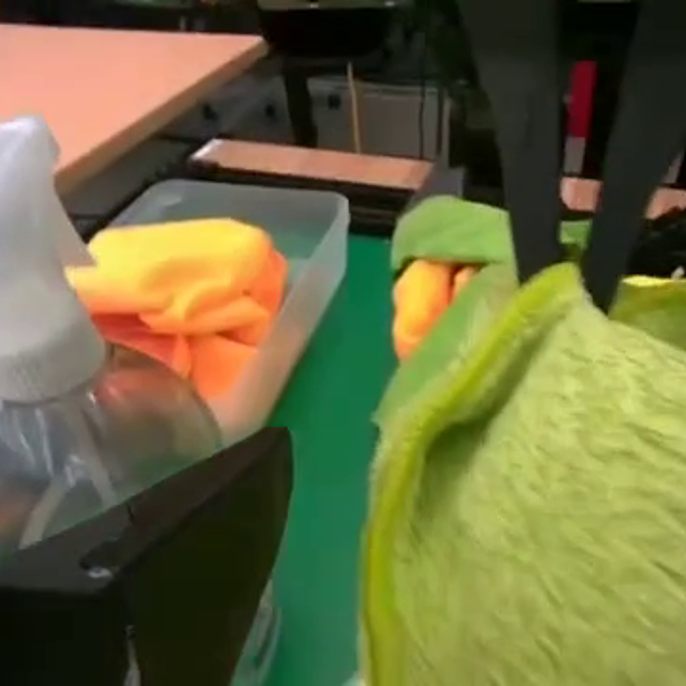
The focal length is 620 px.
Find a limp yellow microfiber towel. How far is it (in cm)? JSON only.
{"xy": [178, 292], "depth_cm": 38.9}
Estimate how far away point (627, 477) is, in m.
0.086
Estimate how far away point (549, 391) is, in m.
0.095
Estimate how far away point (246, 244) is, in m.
0.438
